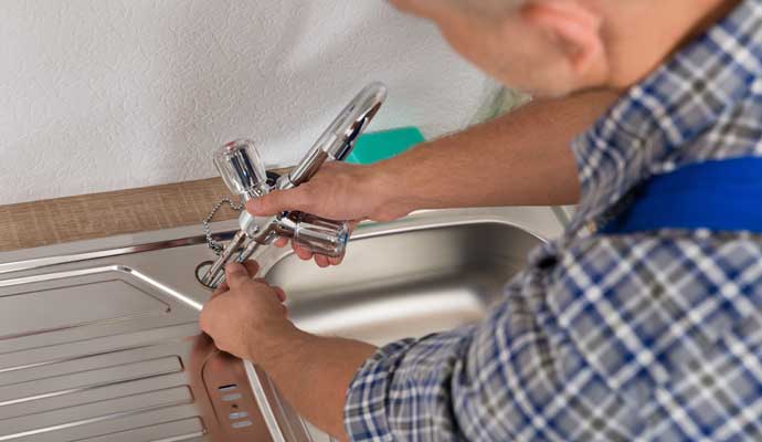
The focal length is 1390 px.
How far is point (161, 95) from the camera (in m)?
1.64
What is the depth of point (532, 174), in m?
1.53
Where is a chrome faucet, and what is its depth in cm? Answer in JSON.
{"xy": [292, 222], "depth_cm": 153.4}
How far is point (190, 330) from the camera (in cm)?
159.5
